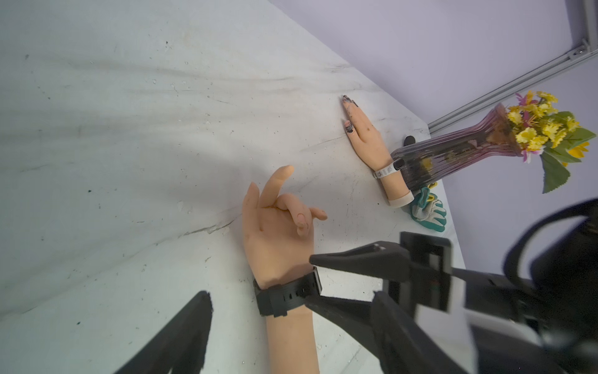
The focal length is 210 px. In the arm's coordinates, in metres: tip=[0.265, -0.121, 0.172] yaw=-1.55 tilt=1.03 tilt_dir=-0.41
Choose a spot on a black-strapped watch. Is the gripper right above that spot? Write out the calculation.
Black-strapped watch: at (281, 298)
Going straight down, the gripper lands at: (204, 294)
Error right in the picture ≈ 0.053 m
Error up in the picture ≈ -0.003 m
Picture right, in the arm's axes = (cos(yaw), sin(yaw)) = (cos(-1.55), sin(-1.55)) = (0.021, -1.000)
Picture up, in the arm's axes = (-sin(yaw), cos(yaw)) = (1.000, 0.021)
Move = error right · picture right + error up · picture up = 0.053 · (0.021, -1.000) + (-0.003) · (1.000, 0.021) = (-0.002, -0.053) m
Target = tip + move = (0.265, -0.121) + (-0.002, -0.053) = (0.263, -0.174) m
Length of the move = √((-0.002)² + (-0.053)²) = 0.053 m
Lined up (within 0.02 m)? 0.053 ≥ 0.02, so no
